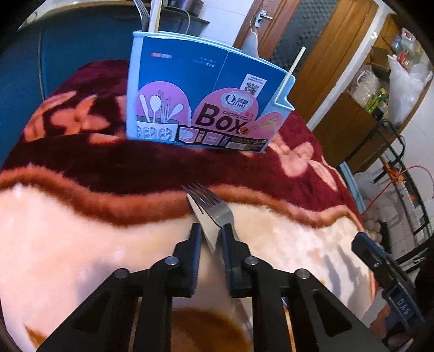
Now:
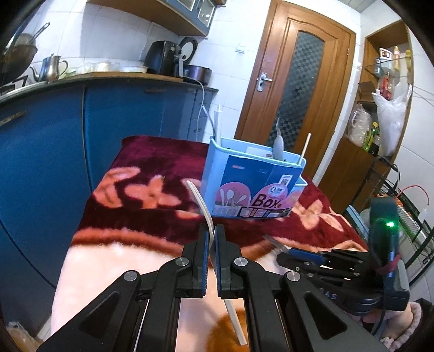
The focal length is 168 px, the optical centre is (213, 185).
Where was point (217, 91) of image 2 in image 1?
[208, 23]
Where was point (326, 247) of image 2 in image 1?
[313, 210]
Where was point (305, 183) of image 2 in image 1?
[291, 107]
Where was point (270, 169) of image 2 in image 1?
[220, 60]
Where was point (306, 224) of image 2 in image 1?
[287, 168]
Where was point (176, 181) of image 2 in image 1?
[109, 100]
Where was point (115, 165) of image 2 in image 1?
[53, 94]
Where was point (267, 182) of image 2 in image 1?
[217, 84]
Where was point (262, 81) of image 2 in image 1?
[260, 18]
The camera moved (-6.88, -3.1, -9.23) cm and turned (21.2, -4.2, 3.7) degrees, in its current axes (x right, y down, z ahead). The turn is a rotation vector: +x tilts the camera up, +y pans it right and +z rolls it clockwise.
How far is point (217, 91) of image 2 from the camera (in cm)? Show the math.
Same point in image 1: (208, 23)
Lens distortion: too large to triangulate
Depth ≈ 134.6 cm
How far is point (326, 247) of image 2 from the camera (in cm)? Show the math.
Same point in image 1: (313, 210)
Lens distortion: too large to triangulate
Depth ≈ 24.9 cm
